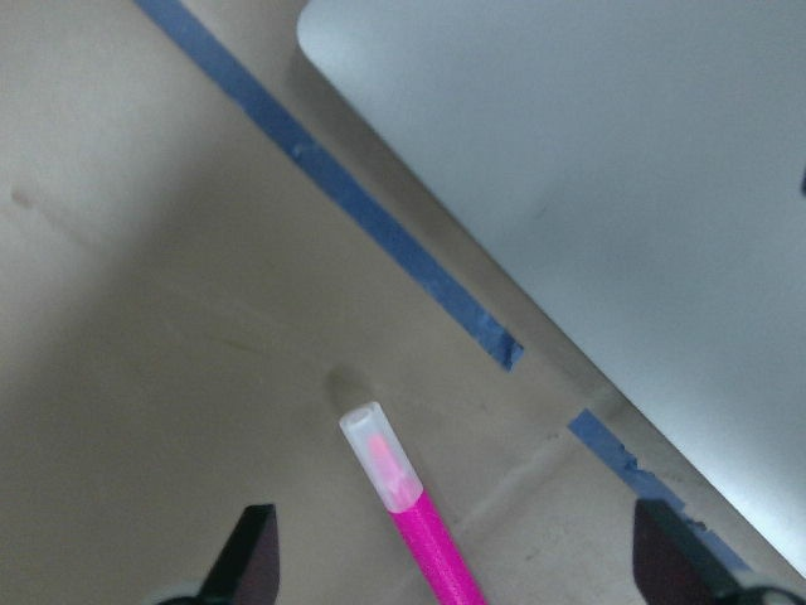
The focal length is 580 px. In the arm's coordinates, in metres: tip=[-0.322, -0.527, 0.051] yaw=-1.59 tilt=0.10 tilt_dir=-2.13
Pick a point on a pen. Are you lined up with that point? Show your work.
Pen: pixel (411, 509)
Where the gripper would land: (428, 439)
Error right in the image ≈ -0.008 m
Error up in the image ≈ -0.021 m
Image right, in the arm's axes = (cos(yaw), sin(yaw)) = (cos(-1.59), sin(-1.59)) = (-0.019, -1.000)
Image up, in the arm's axes = (-sin(yaw), cos(yaw)) = (1.000, -0.019)
Move = error right × image right + error up × image up = -0.008 × (-0.019, -1.000) + (-0.021) × (1.000, -0.019) = (-0.021, 0.008) m
Goal = tip + move = (-0.322, -0.527) + (-0.021, 0.008) = (-0.343, -0.519) m
Distance to move = √((-0.021)² + 0.008²) = 0.022 m
Lined up (within 0.02 m)? 0.022 ≥ 0.02, so no
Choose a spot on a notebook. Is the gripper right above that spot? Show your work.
Notebook: pixel (631, 190)
Where the gripper would land: (428, 439)
Error right in the image ≈ 0.066 m
Error up in the image ≈ 0.087 m
Image right, in the arm's axes = (cos(yaw), sin(yaw)) = (cos(-1.59), sin(-1.59)) = (-0.019, -1.000)
Image up, in the arm's axes = (-sin(yaw), cos(yaw)) = (1.000, -0.019)
Move = error right × image right + error up × image up = 0.066 × (-0.019, -1.000) + 0.087 × (1.000, -0.019) = (0.086, -0.068) m
Goal = tip + move = (-0.322, -0.527) + (0.086, -0.068) = (-0.236, -0.595) m
Distance to move = √(0.086² + (-0.068)²) = 0.110 m
Lined up (within 0.02 m)? 0.110 ≥ 0.02, so no
